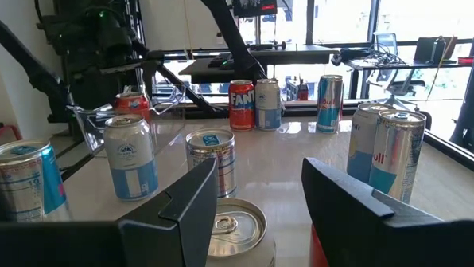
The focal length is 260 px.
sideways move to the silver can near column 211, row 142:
Left by 4 cm
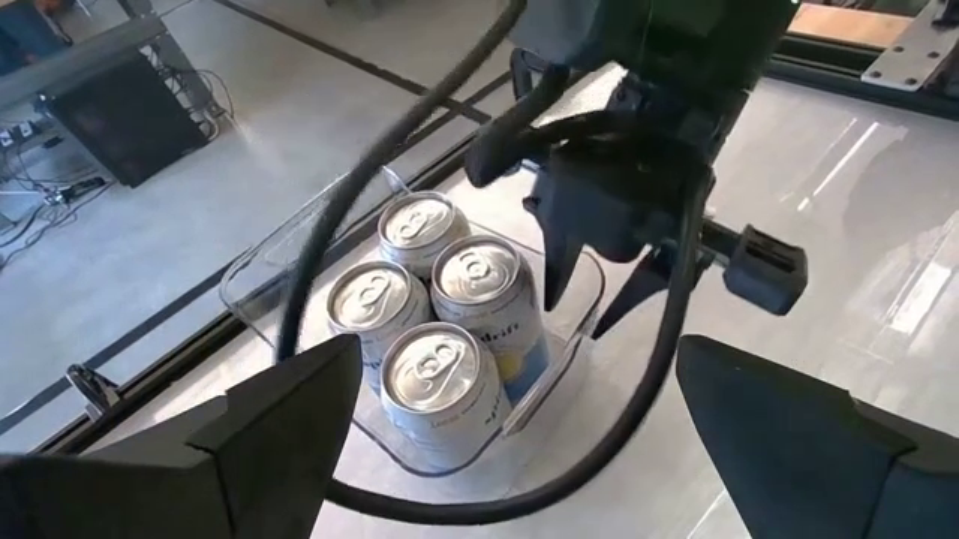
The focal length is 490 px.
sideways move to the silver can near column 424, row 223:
Left by 5 cm
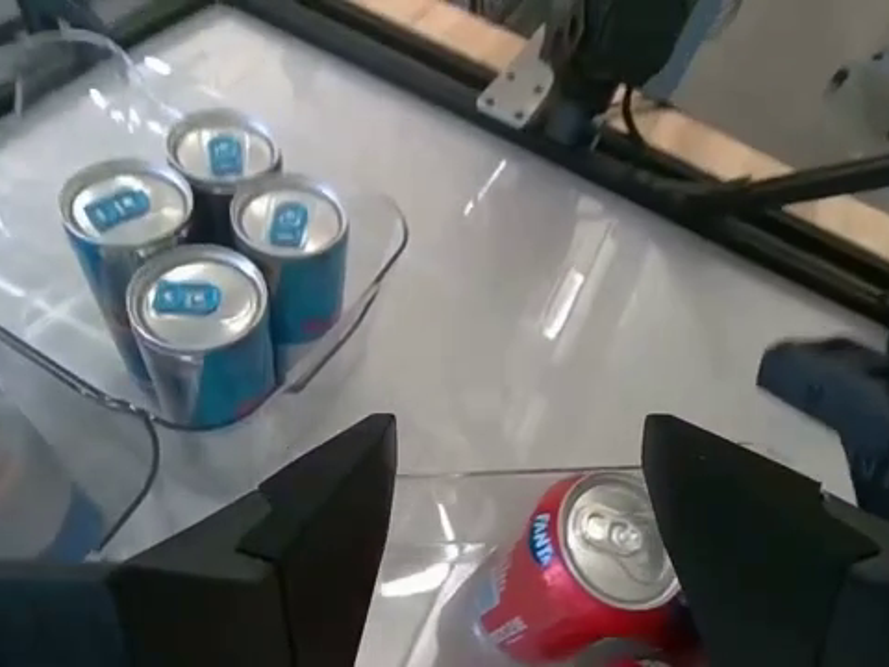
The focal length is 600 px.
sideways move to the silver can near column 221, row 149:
Left by 12 cm
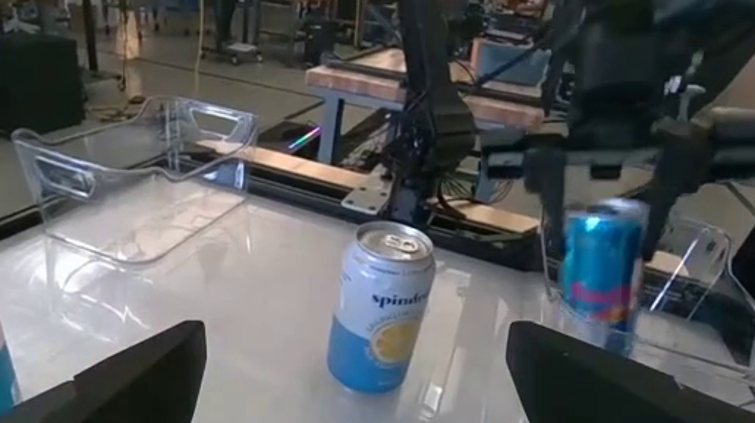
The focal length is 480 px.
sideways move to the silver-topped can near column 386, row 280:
Right by 3 cm
